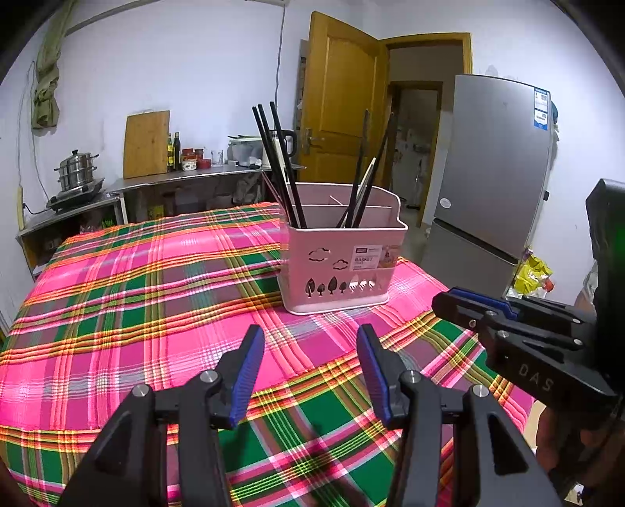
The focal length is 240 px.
Work out how far the steel counter at column 177, row 175 is from the camera's viewpoint. Answer: Its depth is about 111.9 cm.
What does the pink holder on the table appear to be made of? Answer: Plastic
Less than 40 cm between the lens and the pink utensil basket at column 340, row 265? Answer: Yes
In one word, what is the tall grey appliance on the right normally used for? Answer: Refrigeration
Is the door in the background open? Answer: Yes, it is open.
Give an estimate of the distance between the steel counter at column 177, row 175 and the spot at column 399, row 280. Answer: Straight line: 127.2 cm.
